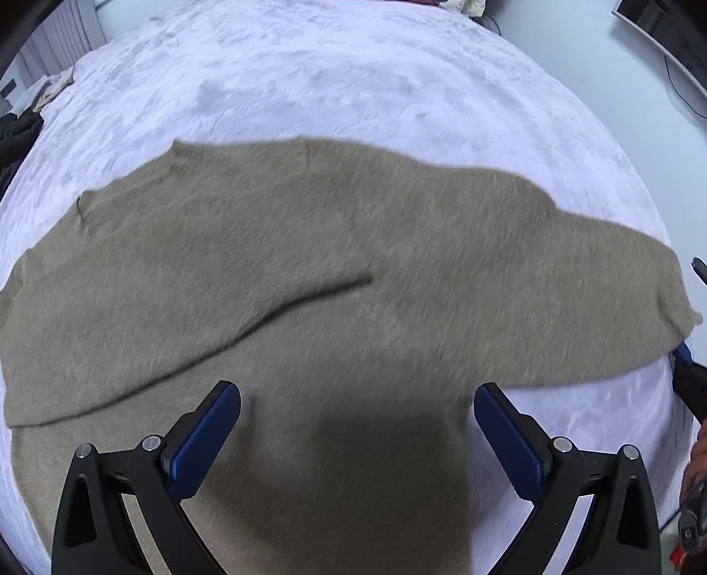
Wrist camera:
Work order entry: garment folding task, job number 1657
Measure how far pixel (392, 333) and the white bedspread at pixel (353, 82) are from each other. Answer in centimeters.
19.6
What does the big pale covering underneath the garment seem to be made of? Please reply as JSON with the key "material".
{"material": "fuzzy, plush fabric"}
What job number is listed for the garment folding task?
The job number listed is 1657.
How far does pixel (512, 218) lie from the point of view of this shot in centimeters?
13.4
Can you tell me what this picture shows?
A brownish-tan garment lies on a fuzzy white surface with one sleeve folded across it and the other stretched out, while black gripper fingers with blue pads reach in from the bottom and part of another gripper shows at the right edge.
Which would the camera see as farther away: the tan sweater at pixel (308, 274) or pixel (263, 69)?
pixel (263, 69)
